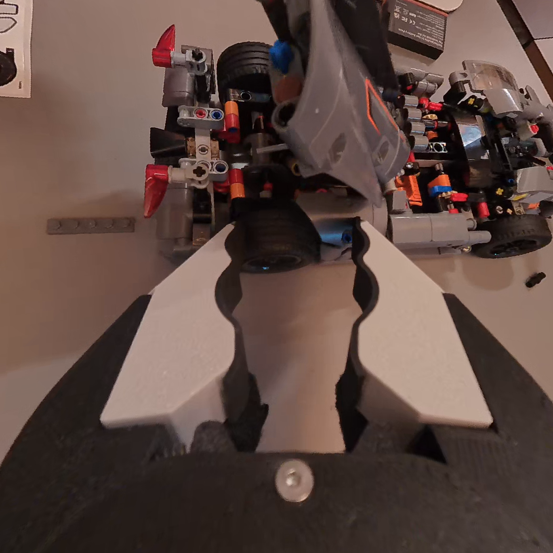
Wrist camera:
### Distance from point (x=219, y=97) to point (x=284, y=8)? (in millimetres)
107

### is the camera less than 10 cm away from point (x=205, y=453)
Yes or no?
Yes.

